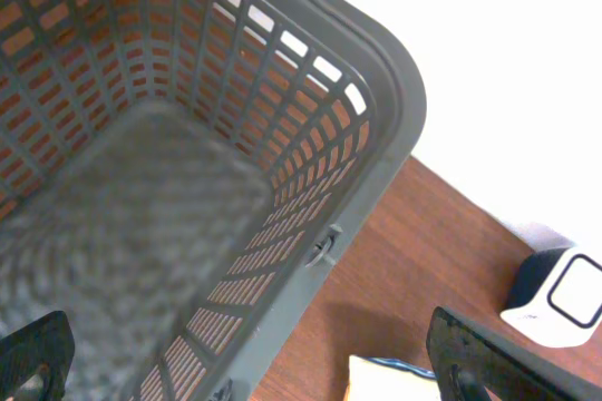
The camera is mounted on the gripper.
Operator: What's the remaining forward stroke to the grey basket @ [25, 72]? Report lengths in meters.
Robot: 0.253 m from the fingertips.
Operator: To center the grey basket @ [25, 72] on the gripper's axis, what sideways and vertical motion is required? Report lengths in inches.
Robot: The sideways and vertical offset from the gripper's axis to the grey basket @ [25, 72] is 7.7 in to the left and 1.4 in up.
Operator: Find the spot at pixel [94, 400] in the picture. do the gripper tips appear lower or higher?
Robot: In the picture, the gripper tips appear higher than the spot at pixel [94, 400].
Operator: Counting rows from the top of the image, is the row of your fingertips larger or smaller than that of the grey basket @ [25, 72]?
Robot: The row number is larger for the fingertips.
